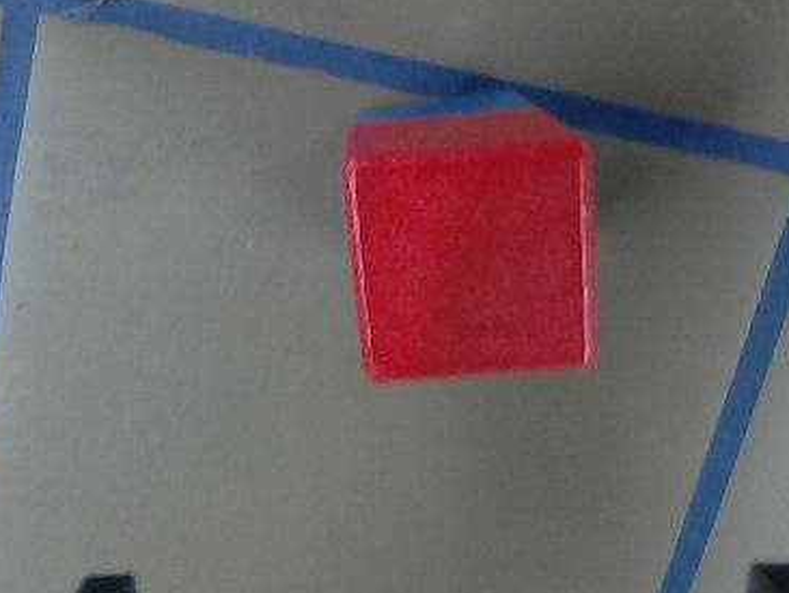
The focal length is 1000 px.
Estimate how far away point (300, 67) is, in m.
0.288
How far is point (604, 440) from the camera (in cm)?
32.0
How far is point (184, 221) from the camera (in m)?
0.300
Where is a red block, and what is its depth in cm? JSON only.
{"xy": [471, 255], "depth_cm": 20.1}
